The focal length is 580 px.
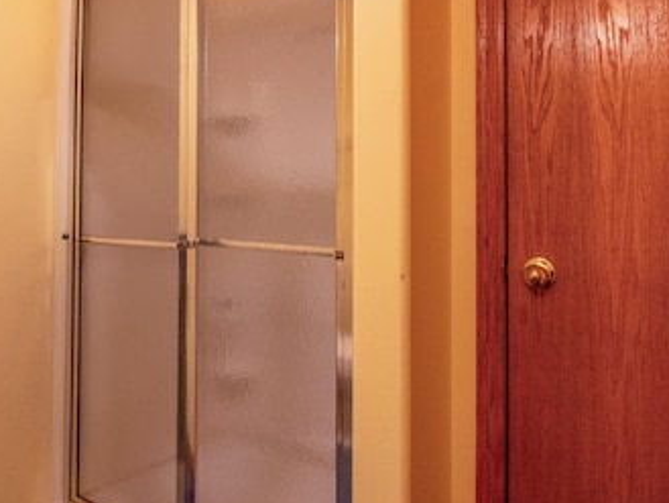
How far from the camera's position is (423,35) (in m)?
1.27

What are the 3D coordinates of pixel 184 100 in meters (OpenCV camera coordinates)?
(-0.46, -0.46, 1.68)

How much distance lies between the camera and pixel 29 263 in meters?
1.85

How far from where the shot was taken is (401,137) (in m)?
1.21

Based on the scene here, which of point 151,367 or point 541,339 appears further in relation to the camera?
point 151,367

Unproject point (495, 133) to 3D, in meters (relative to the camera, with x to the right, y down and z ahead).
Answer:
(0.34, -0.26, 1.34)

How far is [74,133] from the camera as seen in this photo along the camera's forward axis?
6.16ft

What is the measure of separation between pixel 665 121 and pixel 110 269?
1577 mm

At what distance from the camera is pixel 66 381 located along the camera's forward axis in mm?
1947

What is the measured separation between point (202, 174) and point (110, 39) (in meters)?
0.65

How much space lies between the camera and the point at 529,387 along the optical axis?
138 cm

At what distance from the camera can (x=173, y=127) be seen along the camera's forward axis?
5.71 feet

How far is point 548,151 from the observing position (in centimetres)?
132

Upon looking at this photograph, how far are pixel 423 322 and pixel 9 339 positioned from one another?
53.1 inches

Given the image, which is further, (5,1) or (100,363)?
(100,363)

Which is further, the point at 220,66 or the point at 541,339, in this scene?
the point at 220,66

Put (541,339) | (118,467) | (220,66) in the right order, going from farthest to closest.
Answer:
(118,467)
(220,66)
(541,339)

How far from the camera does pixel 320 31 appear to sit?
1.48 m

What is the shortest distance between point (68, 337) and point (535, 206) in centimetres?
153

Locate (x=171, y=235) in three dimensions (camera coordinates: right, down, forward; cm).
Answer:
(-52, -5, 178)

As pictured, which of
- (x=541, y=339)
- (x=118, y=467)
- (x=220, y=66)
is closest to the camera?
(x=541, y=339)

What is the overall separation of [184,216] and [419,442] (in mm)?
885

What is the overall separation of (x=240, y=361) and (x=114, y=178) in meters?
0.75
